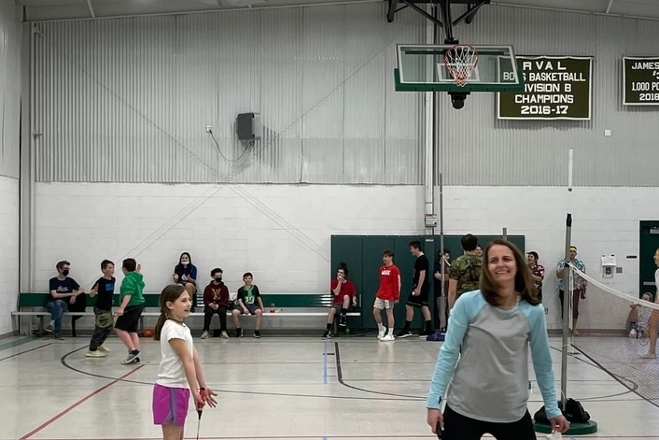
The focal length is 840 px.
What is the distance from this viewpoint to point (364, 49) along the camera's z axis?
2019cm

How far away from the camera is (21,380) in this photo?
12.7 metres

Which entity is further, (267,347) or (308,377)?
(267,347)

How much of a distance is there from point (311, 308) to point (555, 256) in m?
6.03

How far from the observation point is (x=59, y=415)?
993 cm

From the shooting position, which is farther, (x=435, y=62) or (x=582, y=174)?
(x=582, y=174)

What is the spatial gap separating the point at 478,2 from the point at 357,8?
3.92m

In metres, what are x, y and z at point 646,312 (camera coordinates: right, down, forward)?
(7.24, 2.11, 18.65)

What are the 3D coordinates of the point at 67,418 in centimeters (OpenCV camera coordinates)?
(-297, 226, 974)

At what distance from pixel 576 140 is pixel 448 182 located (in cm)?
330

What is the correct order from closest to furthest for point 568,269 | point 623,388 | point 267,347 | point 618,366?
point 568,269, point 623,388, point 618,366, point 267,347

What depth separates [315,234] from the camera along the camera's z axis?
791 inches

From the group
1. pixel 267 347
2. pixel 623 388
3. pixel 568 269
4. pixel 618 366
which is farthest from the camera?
pixel 267 347

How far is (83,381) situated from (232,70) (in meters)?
9.80

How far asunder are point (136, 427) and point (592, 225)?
1384 cm

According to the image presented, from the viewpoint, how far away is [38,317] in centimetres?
1970

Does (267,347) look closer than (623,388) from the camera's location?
No

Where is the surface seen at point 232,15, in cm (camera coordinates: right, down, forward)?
(-226, -483, 2040)

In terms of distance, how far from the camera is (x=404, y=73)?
15215mm

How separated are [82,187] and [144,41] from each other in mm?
3711

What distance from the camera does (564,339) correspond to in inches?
336

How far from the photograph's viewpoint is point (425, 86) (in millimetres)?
15081

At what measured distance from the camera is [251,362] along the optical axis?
584 inches
